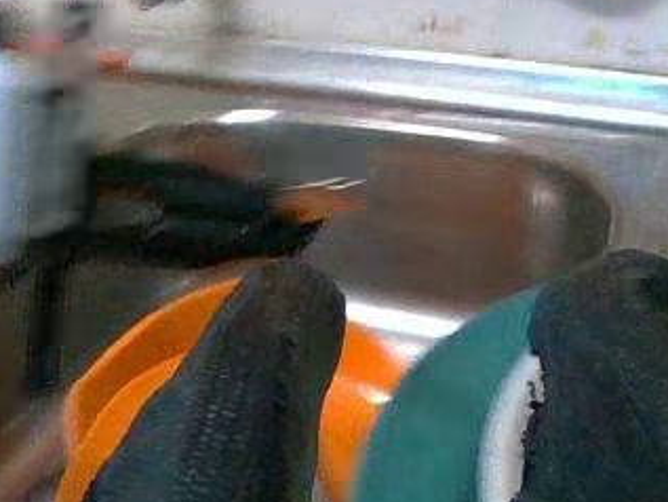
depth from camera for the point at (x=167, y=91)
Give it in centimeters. 64.0 centimeters.
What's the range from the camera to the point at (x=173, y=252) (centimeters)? 27.0 centimeters.
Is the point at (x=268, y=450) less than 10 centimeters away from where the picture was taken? Yes.
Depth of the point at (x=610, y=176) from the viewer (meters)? 0.464 meters.
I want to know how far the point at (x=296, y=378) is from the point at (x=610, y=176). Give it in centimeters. 42.1 centimeters.
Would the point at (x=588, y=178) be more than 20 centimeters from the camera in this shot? Yes.
